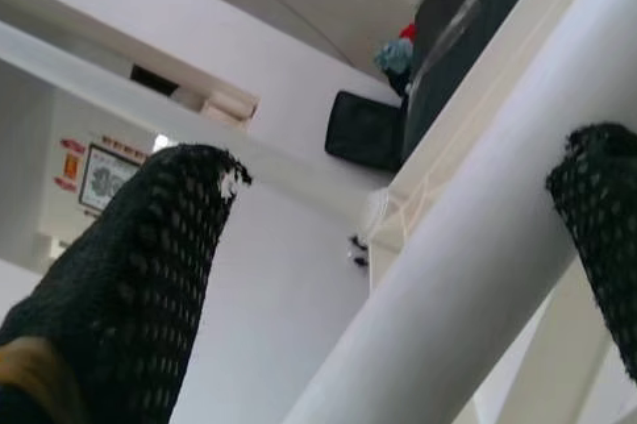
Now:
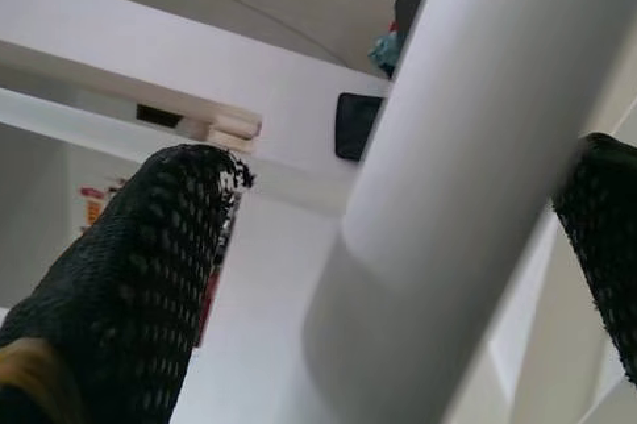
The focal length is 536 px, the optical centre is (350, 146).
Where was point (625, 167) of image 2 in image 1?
on the gripper
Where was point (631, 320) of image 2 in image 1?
on the gripper
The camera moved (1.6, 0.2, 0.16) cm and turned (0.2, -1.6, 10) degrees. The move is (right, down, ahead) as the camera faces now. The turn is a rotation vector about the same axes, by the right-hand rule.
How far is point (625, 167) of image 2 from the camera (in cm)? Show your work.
In image 1: it moves with the camera, so can't triangulate
Depth ≈ 7.7 cm
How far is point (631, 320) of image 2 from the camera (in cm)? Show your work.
In image 1: it moves with the camera, so can't triangulate
Depth ≈ 7.3 cm
